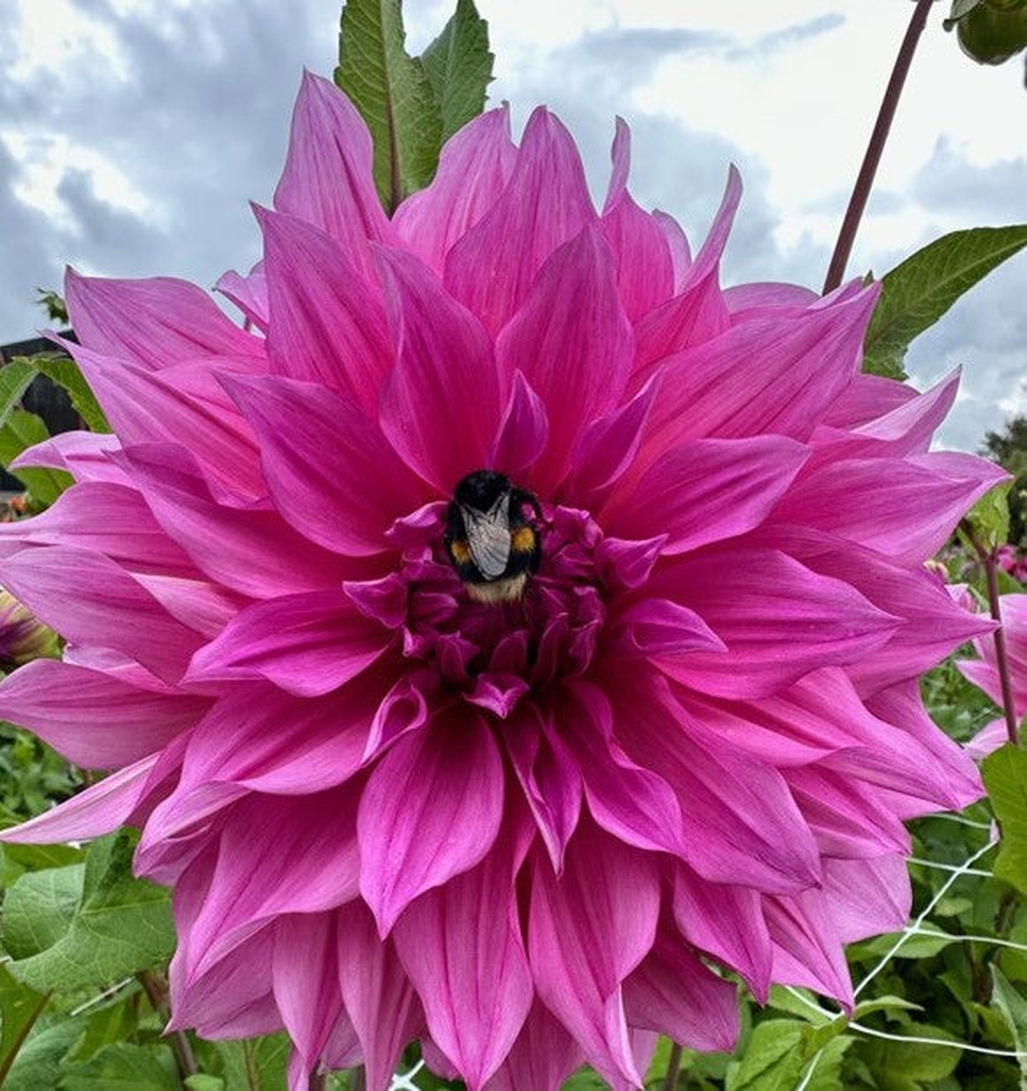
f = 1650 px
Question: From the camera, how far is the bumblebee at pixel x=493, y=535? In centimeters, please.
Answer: The depth of the bumblebee at pixel x=493, y=535 is 24.9 cm.

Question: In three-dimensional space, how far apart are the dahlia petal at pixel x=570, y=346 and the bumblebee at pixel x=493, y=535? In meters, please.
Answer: The actual distance between the dahlia petal at pixel x=570, y=346 and the bumblebee at pixel x=493, y=535 is close to 0.034 m.

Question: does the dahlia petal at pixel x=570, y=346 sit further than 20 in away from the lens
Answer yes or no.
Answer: no

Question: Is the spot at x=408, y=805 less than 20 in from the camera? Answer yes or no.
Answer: yes

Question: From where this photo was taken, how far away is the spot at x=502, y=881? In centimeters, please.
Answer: Relative to the camera, the spot at x=502, y=881 sits at a depth of 25.8 cm.

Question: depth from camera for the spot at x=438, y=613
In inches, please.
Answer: The distance from the camera to the spot at x=438, y=613 is 10.6 in.

